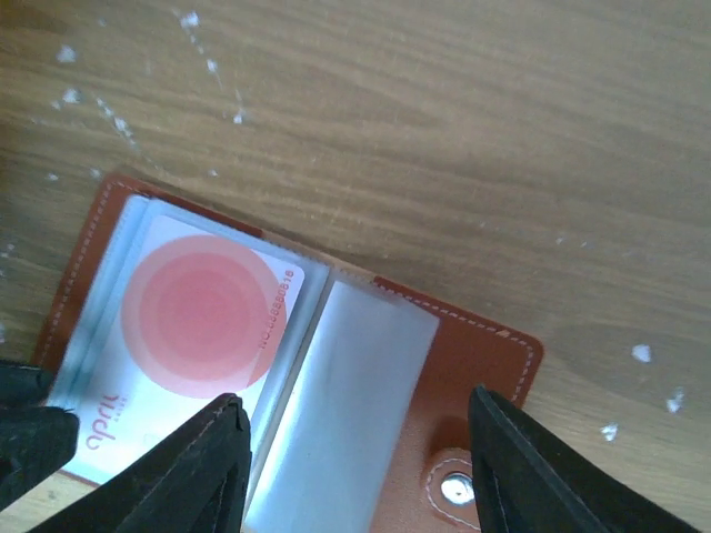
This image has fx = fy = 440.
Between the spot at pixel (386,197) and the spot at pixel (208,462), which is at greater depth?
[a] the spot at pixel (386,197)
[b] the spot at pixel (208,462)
a
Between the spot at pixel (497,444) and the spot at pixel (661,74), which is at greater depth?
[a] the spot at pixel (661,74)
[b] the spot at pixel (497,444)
a
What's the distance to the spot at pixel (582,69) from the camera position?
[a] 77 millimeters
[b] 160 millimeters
b
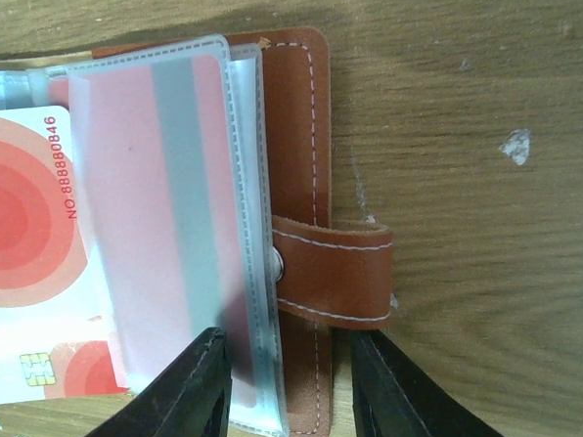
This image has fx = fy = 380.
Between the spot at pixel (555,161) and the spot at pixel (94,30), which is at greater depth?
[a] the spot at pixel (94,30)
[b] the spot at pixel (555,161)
a
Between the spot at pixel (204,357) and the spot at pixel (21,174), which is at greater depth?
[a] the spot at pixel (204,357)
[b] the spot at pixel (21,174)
b
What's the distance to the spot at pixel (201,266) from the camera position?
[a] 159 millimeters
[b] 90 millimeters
b
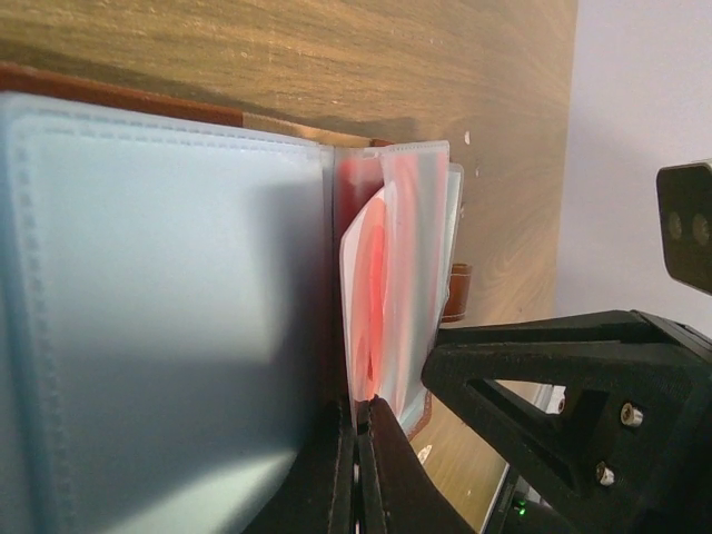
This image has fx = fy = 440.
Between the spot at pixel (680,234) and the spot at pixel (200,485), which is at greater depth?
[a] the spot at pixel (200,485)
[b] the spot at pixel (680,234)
b
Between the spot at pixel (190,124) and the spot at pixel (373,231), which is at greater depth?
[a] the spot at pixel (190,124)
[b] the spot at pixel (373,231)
b
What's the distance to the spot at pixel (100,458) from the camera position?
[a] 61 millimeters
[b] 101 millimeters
a
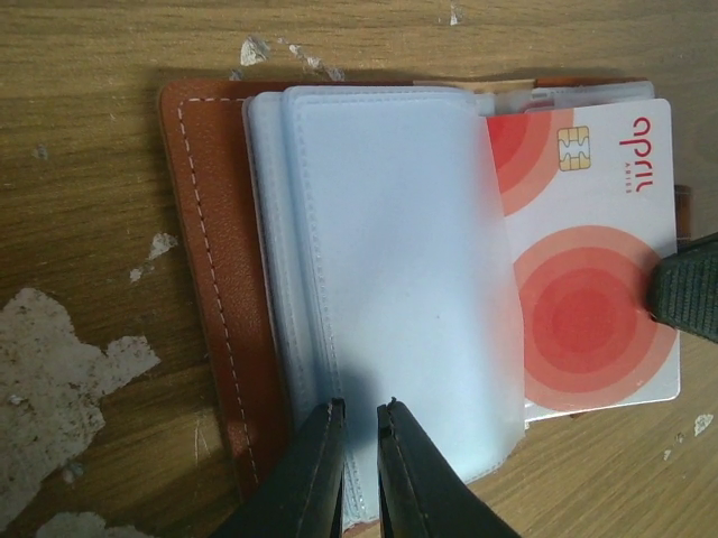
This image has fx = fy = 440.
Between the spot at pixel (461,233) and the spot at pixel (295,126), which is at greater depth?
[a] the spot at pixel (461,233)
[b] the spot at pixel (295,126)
a
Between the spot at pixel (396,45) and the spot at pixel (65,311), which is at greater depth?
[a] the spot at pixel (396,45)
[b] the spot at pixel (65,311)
a
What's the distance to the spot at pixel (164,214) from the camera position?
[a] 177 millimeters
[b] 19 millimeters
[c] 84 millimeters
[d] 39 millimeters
c
